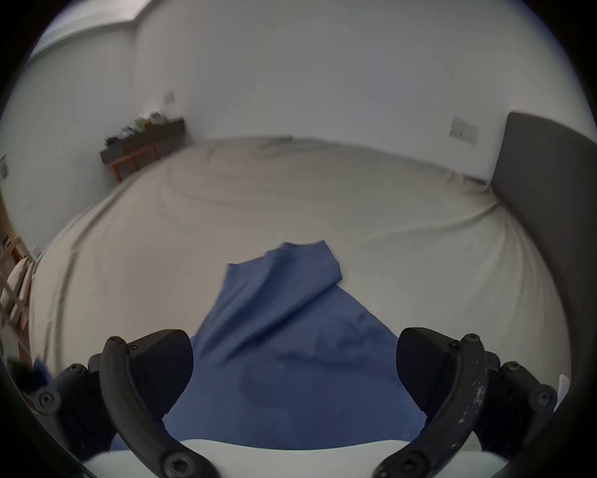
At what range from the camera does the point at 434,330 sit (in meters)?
0.187

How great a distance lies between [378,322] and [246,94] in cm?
134.2

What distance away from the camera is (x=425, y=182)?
565 mm

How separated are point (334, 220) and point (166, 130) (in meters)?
1.605

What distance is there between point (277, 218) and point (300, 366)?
0.917 feet

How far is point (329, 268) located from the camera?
0.899 feet

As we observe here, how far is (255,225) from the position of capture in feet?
1.187

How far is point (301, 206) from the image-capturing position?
41.3 cm

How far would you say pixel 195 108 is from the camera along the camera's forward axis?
3.607ft

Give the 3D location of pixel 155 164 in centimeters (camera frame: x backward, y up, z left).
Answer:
(-85.9, 45.7, 87.8)

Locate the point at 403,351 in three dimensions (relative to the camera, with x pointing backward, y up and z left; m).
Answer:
(-0.071, -0.055, -0.052)

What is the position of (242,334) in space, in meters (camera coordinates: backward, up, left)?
(-0.198, -0.115, 0.068)

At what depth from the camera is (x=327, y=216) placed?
38.2 cm

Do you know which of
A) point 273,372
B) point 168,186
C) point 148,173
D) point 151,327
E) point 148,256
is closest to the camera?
point 273,372

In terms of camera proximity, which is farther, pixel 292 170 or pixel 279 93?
pixel 279 93

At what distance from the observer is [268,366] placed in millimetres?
171

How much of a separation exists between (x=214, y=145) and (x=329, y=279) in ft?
3.766

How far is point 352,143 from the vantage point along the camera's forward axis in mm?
927

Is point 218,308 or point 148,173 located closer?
point 218,308

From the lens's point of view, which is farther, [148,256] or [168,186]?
[168,186]

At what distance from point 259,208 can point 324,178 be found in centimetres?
24.0

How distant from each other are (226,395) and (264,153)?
835 millimetres

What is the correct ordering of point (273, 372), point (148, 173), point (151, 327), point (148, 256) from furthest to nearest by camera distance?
point (148, 173), point (148, 256), point (151, 327), point (273, 372)
